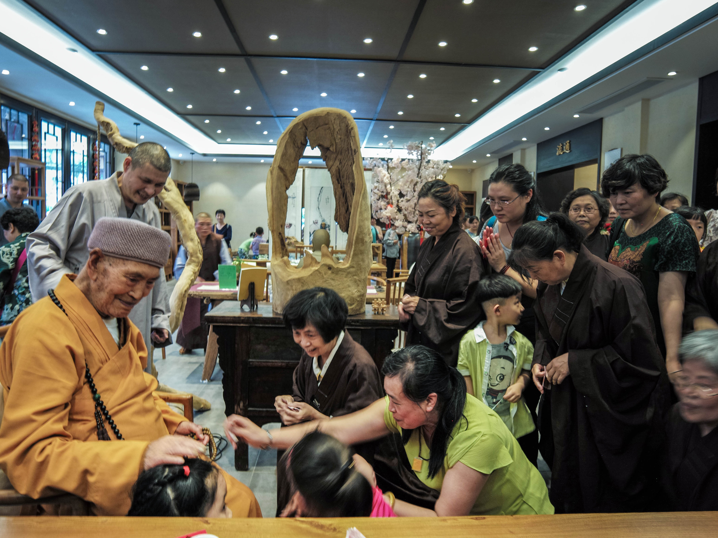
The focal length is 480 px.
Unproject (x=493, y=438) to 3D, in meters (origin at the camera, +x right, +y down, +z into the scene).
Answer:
(0.37, 0.47, 1.35)

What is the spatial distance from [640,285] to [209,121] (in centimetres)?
939

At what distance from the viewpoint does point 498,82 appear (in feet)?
22.0

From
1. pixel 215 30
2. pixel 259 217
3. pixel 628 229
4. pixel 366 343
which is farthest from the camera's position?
pixel 259 217

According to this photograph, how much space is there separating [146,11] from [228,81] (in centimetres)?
227

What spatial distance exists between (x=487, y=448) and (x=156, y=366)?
3919mm

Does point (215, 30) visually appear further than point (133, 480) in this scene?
Yes

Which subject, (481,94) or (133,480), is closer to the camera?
(133,480)

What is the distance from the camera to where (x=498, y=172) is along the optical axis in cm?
236

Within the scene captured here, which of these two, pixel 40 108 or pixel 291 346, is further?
pixel 40 108

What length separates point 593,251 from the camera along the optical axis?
8.64ft

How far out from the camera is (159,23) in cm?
475

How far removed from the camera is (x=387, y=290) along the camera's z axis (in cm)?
329

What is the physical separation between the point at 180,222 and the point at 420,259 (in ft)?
4.40

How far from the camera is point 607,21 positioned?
4.74m

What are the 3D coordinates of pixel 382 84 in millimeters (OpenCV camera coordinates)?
(321, -2586, 6784)

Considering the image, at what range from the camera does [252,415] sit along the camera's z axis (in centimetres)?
269

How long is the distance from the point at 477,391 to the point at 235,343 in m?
1.29

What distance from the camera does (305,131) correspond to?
270cm

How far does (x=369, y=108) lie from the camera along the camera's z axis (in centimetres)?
820

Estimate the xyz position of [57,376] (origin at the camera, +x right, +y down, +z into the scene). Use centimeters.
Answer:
(-74, 26, 116)

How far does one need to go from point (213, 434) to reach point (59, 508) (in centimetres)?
185

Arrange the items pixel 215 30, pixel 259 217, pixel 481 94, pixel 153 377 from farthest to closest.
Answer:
pixel 259 217 > pixel 481 94 > pixel 215 30 > pixel 153 377
